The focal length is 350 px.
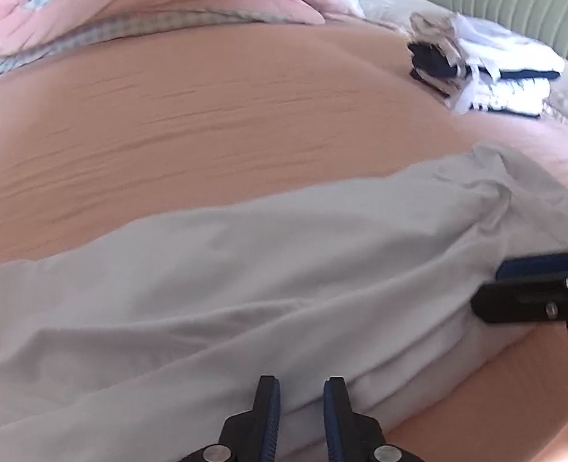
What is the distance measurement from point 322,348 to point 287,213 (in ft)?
0.238

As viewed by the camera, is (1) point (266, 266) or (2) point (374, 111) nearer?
(1) point (266, 266)

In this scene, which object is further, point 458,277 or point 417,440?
point 458,277

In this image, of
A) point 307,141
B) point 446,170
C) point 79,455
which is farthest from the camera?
point 307,141

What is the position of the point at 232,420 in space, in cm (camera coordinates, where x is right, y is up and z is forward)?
(-1.5, -5.2, 8.6)

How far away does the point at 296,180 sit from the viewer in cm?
24.3

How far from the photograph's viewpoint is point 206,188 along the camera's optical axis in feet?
0.766

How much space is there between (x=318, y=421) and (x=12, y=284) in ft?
0.503

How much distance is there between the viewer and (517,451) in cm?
11.1

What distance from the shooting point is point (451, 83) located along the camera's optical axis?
0.393 metres

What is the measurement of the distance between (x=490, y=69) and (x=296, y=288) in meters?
0.402

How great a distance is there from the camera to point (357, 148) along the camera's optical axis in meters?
0.285

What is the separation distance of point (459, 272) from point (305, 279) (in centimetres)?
7.3

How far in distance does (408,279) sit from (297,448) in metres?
0.082

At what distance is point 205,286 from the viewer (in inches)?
5.56

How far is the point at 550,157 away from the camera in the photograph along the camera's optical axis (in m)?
0.335

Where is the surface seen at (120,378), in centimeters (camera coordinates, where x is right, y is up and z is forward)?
(-6.1, -5.1, 11.0)

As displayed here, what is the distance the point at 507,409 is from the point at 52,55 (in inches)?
39.01

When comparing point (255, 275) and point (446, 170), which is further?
point (446, 170)

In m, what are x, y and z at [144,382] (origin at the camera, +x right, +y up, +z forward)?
(-0.050, -0.051, 0.107)

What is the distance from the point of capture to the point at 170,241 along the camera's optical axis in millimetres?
157

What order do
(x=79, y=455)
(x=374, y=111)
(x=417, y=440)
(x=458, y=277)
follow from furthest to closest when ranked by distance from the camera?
1. (x=374, y=111)
2. (x=458, y=277)
3. (x=417, y=440)
4. (x=79, y=455)

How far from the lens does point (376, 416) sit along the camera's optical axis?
11.4 cm
